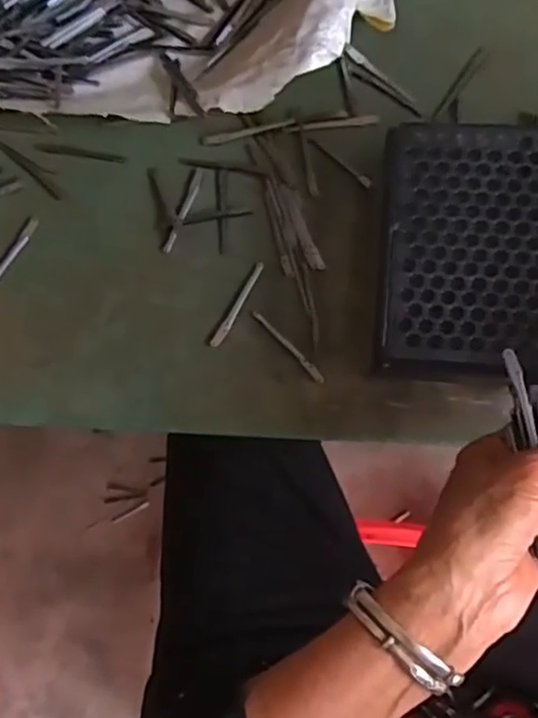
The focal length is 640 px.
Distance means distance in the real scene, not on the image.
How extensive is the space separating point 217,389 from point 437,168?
201 millimetres

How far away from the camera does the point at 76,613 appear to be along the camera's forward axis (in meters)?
1.02

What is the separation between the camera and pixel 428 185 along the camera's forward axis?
381mm

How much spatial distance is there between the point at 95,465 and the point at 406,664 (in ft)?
2.77

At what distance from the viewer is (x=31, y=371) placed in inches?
18.17

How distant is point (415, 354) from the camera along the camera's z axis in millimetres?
366

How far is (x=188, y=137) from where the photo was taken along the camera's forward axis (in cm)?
47.9

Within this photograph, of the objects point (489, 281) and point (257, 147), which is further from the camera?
point (257, 147)

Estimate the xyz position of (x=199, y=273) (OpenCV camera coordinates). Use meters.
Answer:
(-0.049, -0.060, 0.461)

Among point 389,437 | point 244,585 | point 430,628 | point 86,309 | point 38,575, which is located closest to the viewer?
point 430,628

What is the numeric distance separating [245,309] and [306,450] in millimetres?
162

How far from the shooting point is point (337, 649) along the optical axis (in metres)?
0.28

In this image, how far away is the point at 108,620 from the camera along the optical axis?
1.02 metres

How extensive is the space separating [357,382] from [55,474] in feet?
2.46

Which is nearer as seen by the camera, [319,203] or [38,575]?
[319,203]

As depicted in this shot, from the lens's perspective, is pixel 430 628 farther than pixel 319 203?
No

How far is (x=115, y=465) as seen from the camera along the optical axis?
3.418 ft

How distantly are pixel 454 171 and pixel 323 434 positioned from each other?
18.2 cm

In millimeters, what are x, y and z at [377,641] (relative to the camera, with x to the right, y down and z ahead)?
(47, 122, 270)

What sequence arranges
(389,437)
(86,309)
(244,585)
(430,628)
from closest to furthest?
(430,628), (389,437), (86,309), (244,585)

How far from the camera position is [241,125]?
1.568 feet

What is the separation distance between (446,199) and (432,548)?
205 mm

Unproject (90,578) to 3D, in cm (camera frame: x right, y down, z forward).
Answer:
(-28.9, 35.6, 103.1)
